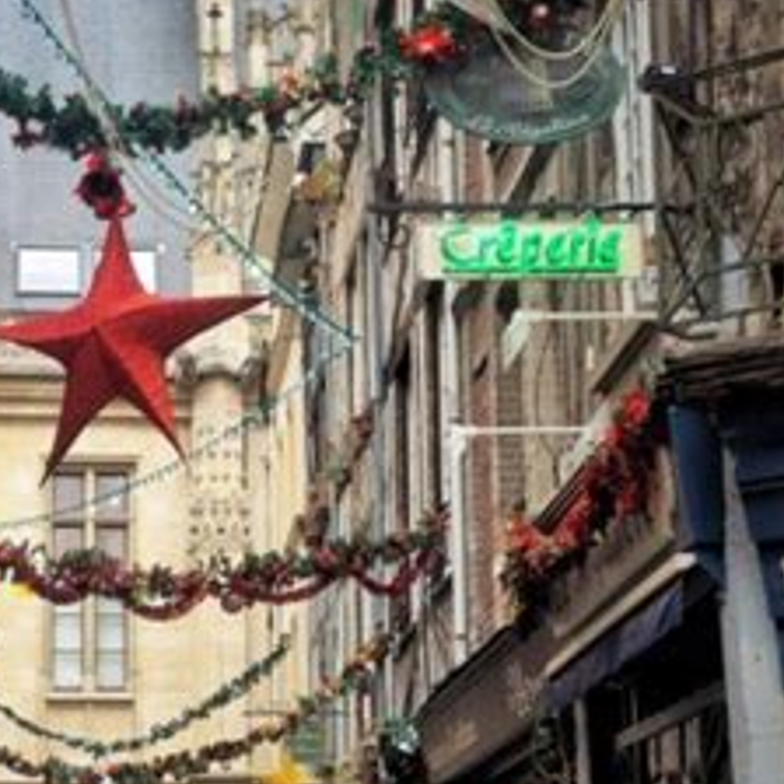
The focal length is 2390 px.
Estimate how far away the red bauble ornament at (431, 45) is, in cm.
1041.4
